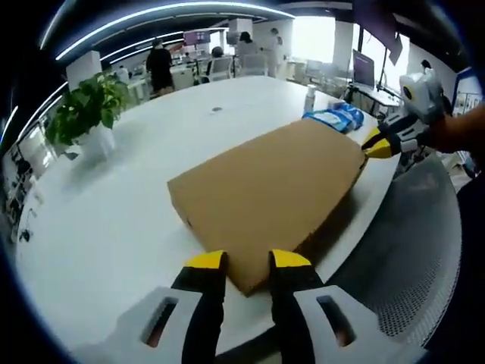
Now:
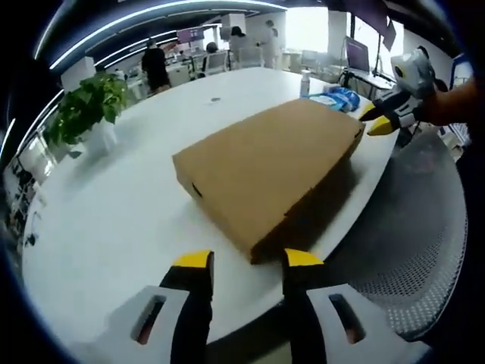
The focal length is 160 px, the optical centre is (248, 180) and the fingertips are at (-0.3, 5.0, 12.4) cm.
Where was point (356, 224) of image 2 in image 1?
[354, 251]
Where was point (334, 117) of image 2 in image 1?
[339, 143]
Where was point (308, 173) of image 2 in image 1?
[310, 209]
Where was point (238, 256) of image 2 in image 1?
[233, 287]
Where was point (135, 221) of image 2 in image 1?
[129, 238]
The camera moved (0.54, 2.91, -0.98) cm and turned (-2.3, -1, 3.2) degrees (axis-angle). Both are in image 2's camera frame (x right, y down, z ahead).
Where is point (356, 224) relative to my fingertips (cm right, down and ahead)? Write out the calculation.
Match in image 1: (354, 251)
Lens distortion: too large to triangulate
Estimated depth ≈ 20.8 cm
Right of the camera ≈ 17.4 cm
Down from the camera ≈ 7.0 cm
Offset = (right, down, depth) - fingertips = (17.4, 7.0, 20.8) - (-0.3, 5.0, 12.4) = (17.7, 2.0, 8.4) cm
Would closing now pinch that exact spot? no
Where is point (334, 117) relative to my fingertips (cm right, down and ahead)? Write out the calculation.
Match in image 1: (339, 143)
Lens distortion: too large to triangulate
Estimated depth ≈ 24.5 cm
Right of the camera ≈ 15.6 cm
Down from the camera ≈ -11.4 cm
Offset = (right, down, depth) - fingertips = (15.6, -11.4, 24.5) - (-0.3, 5.0, 12.4) = (15.9, -16.4, 12.1) cm
Would closing now pinch that exact spot? no
